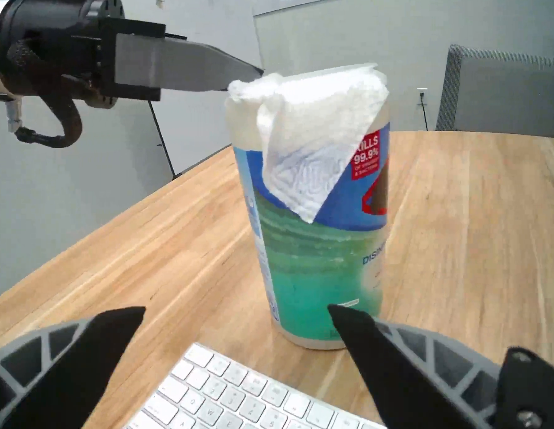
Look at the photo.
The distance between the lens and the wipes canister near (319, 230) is 7.7in.
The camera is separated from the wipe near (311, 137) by 6.1in.
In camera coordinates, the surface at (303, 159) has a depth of 6.1in.
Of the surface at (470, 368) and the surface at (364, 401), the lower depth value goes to the surface at (470, 368).
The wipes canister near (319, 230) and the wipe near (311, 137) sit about 2.5in from each other.
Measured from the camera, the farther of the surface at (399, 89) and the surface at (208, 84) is the surface at (399, 89).
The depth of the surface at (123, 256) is 17.5in.
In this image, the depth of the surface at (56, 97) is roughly 5.6in.
